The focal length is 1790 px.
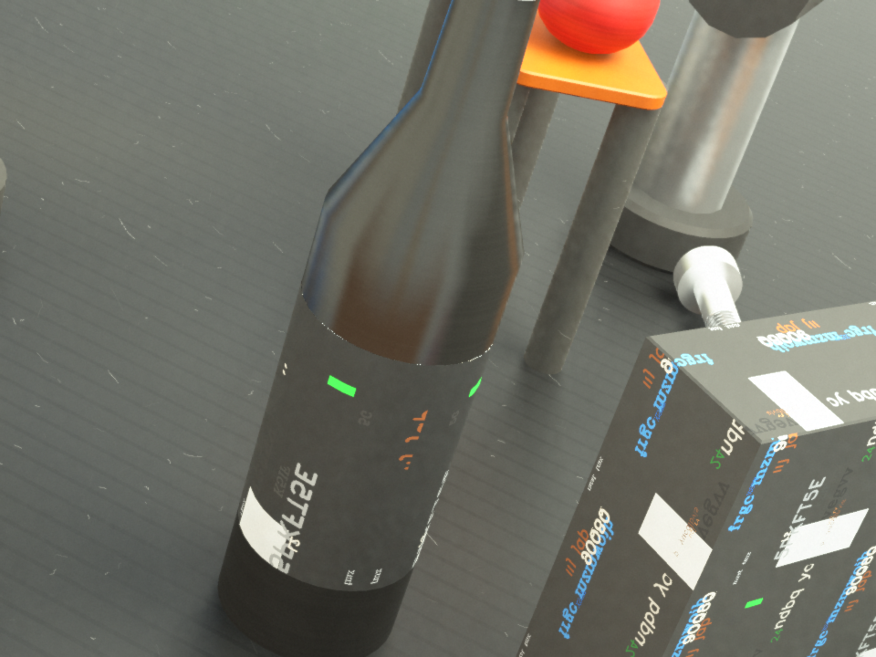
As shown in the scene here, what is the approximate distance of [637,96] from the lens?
86.0 centimetres

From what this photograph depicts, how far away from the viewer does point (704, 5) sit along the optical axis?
3.334 ft

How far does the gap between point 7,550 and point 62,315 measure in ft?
0.58

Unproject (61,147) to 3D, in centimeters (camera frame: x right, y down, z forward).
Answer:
(-21.3, -10.2, 101.3)

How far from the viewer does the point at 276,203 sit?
1028 mm

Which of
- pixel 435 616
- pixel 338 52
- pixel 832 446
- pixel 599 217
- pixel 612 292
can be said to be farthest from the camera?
pixel 338 52

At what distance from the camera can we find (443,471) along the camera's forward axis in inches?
27.32

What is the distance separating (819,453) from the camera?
610mm

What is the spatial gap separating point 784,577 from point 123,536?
10.94 inches

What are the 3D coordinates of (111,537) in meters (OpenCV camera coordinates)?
(-0.137, 0.087, 0.752)

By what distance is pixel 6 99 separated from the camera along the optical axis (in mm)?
1043

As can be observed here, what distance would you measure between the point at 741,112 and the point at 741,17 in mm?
67

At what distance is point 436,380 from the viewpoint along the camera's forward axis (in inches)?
25.71

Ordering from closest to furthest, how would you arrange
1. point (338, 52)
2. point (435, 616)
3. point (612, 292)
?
point (435, 616) < point (612, 292) < point (338, 52)

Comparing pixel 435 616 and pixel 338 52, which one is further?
pixel 338 52

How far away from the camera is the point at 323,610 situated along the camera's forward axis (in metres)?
0.71

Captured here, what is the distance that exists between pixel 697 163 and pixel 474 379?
441 millimetres

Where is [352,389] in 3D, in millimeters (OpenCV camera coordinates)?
(-31, 22, 653)

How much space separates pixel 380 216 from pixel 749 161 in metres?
0.69

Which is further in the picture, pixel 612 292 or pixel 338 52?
pixel 338 52

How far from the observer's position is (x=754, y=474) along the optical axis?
1.946 ft

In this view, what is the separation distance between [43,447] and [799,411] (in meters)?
0.35
